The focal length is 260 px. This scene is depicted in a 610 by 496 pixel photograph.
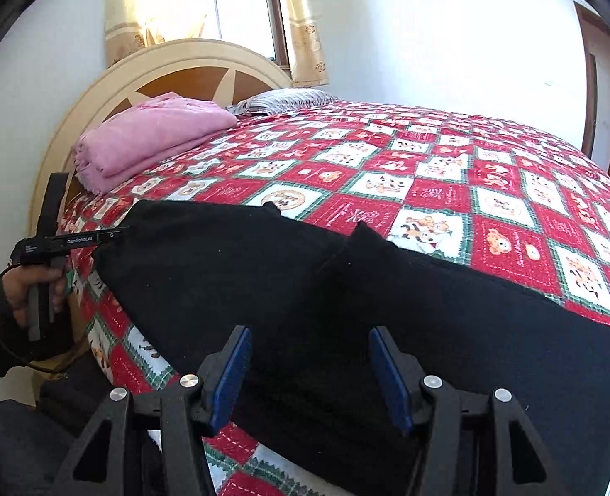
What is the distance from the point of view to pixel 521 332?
0.107m

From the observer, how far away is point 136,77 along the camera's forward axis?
0.767 m

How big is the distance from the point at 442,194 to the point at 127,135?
0.799 meters

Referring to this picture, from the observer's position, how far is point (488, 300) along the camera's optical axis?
0.427 ft

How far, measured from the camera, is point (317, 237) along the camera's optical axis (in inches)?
8.24

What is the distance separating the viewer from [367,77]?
1940 mm

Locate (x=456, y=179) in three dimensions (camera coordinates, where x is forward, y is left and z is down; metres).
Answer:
(0.324, -0.226, -0.106)

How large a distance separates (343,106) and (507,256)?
1.280 meters

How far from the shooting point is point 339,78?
2060mm

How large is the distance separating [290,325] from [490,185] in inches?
13.86

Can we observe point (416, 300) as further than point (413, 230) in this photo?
No

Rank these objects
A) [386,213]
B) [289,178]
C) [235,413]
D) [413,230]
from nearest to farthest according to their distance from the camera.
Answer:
[235,413]
[413,230]
[386,213]
[289,178]

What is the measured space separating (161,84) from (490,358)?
1400 millimetres

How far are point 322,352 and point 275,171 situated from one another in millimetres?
321

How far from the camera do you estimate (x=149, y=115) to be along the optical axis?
0.628 meters

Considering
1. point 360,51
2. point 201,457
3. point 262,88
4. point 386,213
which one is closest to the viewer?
point 201,457

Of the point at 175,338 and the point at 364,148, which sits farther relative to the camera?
the point at 364,148

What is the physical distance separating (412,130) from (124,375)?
0.755 meters

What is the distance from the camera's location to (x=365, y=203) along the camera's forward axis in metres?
0.287

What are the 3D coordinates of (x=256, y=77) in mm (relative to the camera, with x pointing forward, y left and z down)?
(1347, 308, -1090)

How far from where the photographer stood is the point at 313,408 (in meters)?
0.112

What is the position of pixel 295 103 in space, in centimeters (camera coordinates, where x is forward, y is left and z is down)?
(120.5, 5.1, -77.3)

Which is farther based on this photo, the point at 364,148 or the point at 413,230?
the point at 364,148
